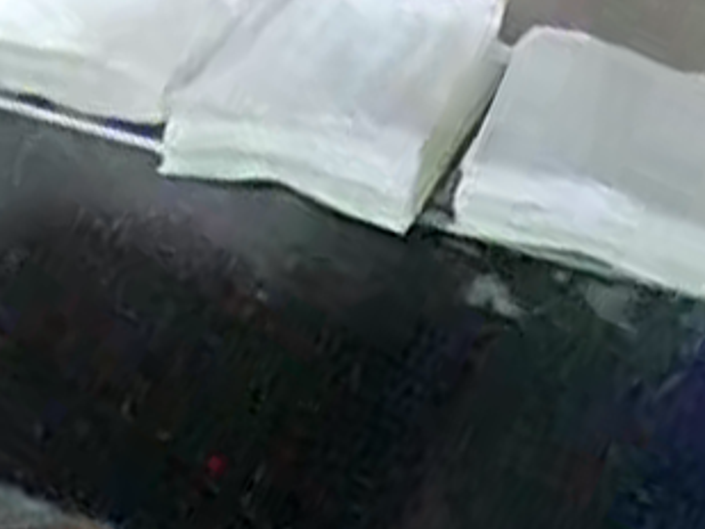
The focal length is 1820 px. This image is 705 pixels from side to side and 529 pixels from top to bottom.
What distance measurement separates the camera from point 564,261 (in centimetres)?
47.2

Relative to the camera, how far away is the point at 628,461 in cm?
49.7

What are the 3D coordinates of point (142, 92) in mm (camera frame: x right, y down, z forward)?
(-58, -47, 503)

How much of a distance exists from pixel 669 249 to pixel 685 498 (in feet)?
0.254

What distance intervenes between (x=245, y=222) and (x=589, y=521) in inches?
5.01

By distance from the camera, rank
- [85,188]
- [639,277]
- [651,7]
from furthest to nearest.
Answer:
[651,7] > [85,188] > [639,277]

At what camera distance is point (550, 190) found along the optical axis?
0.460 m

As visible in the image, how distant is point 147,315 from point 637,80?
15.7cm

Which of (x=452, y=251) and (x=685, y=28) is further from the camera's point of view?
(x=685, y=28)

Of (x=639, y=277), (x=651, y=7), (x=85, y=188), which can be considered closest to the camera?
(x=639, y=277)

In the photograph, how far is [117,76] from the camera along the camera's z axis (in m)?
0.509

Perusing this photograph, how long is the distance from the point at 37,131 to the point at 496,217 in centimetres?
13.6

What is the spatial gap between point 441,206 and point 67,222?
4.63 inches

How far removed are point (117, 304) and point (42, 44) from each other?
79mm

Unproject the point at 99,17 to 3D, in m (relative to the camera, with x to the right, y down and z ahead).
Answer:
(-0.074, -0.072, 0.534)

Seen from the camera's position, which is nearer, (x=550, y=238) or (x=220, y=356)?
(x=550, y=238)

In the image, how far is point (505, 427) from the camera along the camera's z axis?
507 millimetres

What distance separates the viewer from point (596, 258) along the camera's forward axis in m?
0.468

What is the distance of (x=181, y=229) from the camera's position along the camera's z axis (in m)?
0.511

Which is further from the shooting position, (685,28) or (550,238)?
(685,28)

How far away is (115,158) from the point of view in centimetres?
50.9

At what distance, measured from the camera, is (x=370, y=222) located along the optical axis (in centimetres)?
48.4

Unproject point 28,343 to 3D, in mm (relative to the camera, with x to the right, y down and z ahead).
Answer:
(-101, 24, 562)
